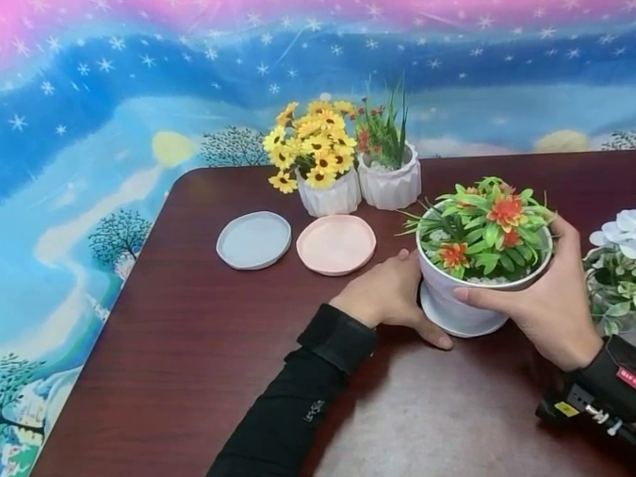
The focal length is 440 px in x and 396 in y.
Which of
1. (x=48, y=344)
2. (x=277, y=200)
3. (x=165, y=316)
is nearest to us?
(x=48, y=344)

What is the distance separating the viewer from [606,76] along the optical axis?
56.0 cm

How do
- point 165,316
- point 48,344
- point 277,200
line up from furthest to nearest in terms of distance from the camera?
point 277,200 > point 165,316 > point 48,344

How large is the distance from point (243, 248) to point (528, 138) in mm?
462

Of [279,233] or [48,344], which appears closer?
[48,344]

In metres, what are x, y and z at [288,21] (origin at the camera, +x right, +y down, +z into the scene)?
(-0.036, -0.304, 0.556)

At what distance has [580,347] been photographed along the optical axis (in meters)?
0.35

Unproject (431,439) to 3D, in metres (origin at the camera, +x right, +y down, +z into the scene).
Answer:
(0.115, 0.224, 0.440)

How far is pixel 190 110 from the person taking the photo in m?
0.67

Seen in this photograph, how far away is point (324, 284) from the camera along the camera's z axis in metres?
0.58

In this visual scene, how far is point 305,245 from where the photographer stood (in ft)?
2.03

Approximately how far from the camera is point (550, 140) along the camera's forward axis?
64.7 cm

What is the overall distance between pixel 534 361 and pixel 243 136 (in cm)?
54.1

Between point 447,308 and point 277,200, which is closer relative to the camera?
point 447,308

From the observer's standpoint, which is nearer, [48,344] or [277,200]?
[48,344]

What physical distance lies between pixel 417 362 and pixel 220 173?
0.50m

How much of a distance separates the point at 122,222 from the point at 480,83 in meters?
0.56

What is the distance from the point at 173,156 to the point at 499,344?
57.7cm

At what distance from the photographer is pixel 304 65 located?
1.968 feet

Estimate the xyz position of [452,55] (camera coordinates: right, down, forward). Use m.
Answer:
(0.169, -0.256, 0.543)

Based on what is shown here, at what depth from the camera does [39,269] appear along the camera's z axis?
1.605ft

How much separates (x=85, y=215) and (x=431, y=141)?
1.658 feet

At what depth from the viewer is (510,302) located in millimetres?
372
